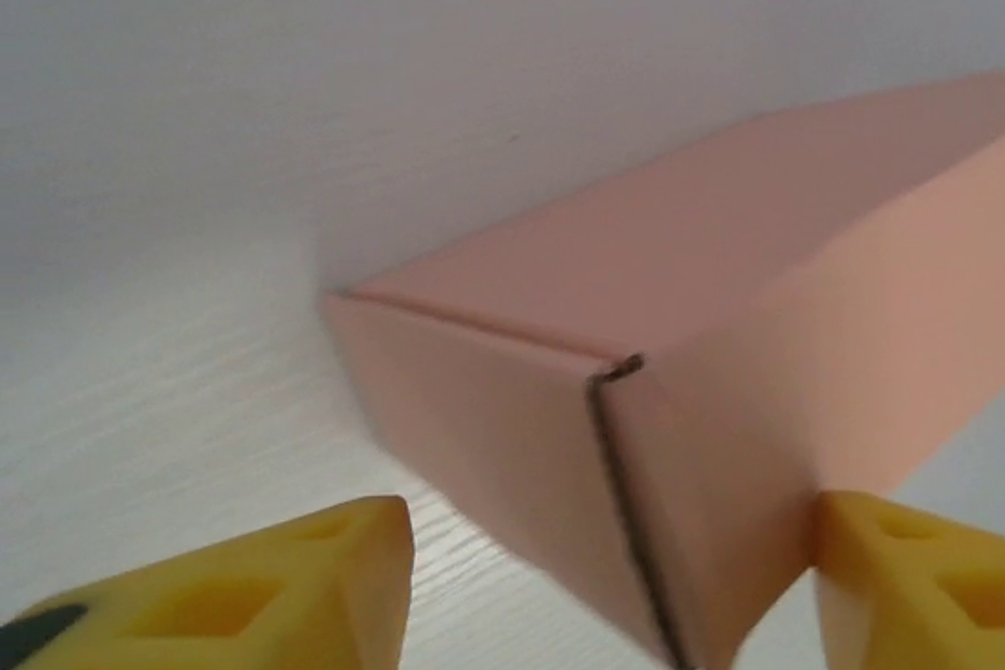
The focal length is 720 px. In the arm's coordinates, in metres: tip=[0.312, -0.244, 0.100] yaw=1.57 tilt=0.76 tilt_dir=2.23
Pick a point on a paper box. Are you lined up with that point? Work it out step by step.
Paper box: at (632, 376)
Spot straight below the gripper: (594, 533)
Gap right in the picture ≈ -0.008 m (measured parallel to the ground, though from here the point appears right of the landing spot)
Gap up in the picture ≈ 0.024 m
Picture right, in the arm's axes = (cos(yaw), sin(yaw)) = (cos(1.57), sin(1.57)) = (0.001, 1.000)
Picture up, in the arm's axes = (-sin(yaw), cos(yaw)) = (-1.000, 0.001)
Move = gap right × picture right + gap up × picture up = -0.008 × (0.001, 1.000) + 0.024 × (-1.000, 0.001) = (-0.024, -0.008) m
Target = tip + move = (0.312, -0.244) + (-0.024, -0.008) = (0.288, -0.252) m
Length of the move = √((-0.024)² + (-0.008)²) = 0.025 m
Lined up (within 0.02 m)? 0.025 ≥ 0.02, so no
